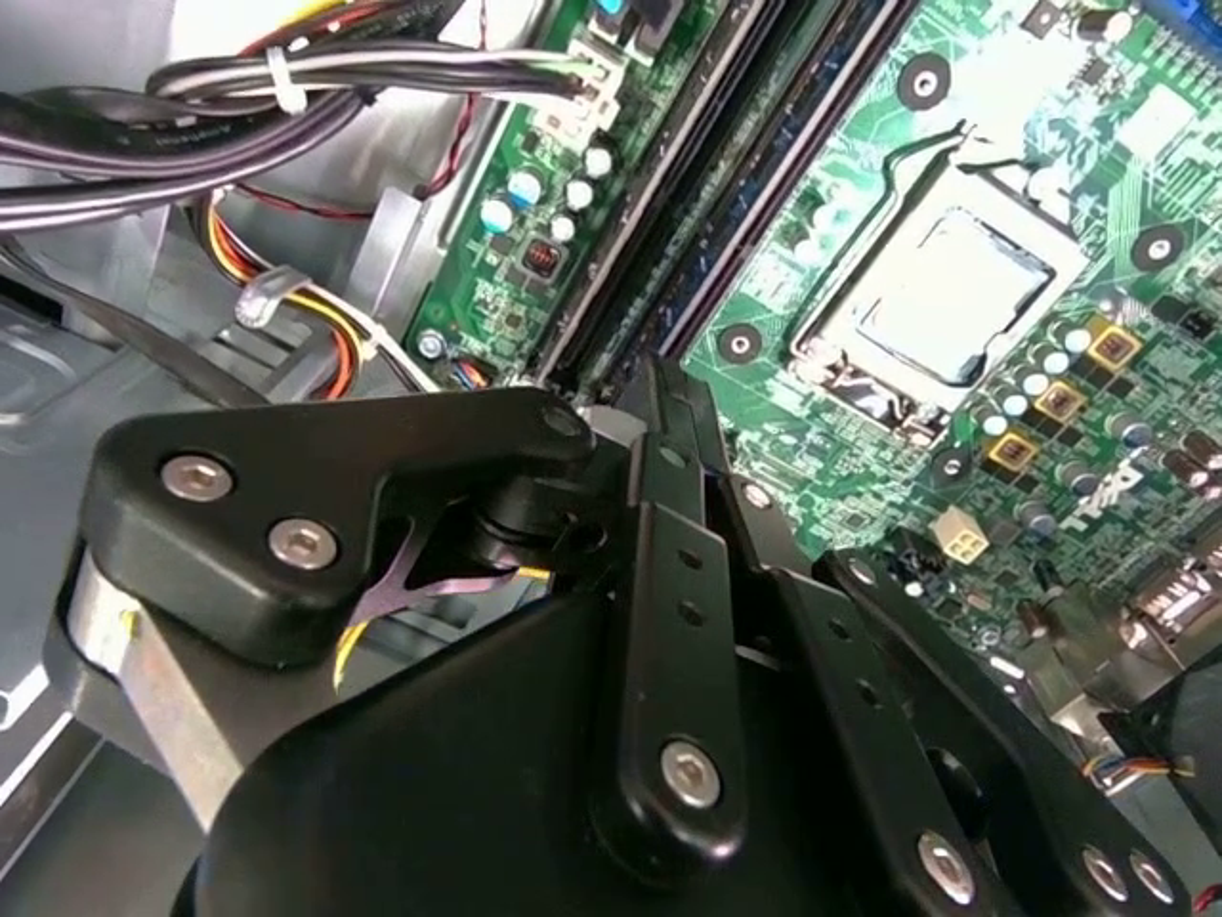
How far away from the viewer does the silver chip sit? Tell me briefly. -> Maybe 19.2 cm.
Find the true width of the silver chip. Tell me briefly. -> It measures about 3.7 cm.
